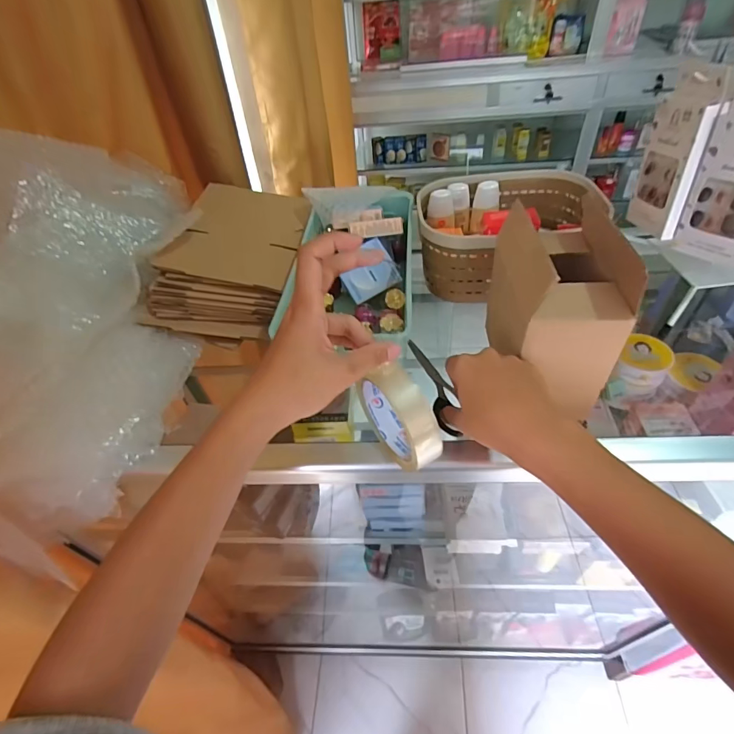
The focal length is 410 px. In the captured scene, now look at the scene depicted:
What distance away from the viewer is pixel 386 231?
1.629 ft

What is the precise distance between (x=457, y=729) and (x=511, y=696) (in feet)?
0.537

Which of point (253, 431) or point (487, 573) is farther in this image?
point (487, 573)

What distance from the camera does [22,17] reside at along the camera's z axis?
1.496ft

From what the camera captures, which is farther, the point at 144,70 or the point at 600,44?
the point at 600,44

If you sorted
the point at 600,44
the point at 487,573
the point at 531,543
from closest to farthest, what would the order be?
1. the point at 531,543
2. the point at 487,573
3. the point at 600,44

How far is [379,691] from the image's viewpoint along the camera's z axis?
1063mm

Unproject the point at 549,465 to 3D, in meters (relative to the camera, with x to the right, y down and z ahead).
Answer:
(0.122, 0.066, 0.273)

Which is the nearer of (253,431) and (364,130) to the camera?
(253,431)

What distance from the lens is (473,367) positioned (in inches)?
12.67

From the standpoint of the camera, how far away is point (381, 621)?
3.313 feet

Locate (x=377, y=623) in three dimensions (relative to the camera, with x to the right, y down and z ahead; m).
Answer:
(0.026, 0.638, 1.016)

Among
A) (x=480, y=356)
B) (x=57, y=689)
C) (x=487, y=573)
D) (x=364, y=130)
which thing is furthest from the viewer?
(x=364, y=130)

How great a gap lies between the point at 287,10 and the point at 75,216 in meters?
0.704

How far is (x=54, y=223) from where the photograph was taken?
45.0 centimetres

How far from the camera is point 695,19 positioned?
129.0 cm

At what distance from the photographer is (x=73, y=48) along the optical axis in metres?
0.505

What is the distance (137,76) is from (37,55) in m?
0.114

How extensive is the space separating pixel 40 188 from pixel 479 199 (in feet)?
1.692

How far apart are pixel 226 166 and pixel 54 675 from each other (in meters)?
0.661

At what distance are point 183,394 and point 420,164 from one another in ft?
5.224

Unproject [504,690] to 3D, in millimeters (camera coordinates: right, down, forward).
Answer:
(361, 848, 1072)

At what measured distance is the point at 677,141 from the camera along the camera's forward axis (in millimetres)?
381
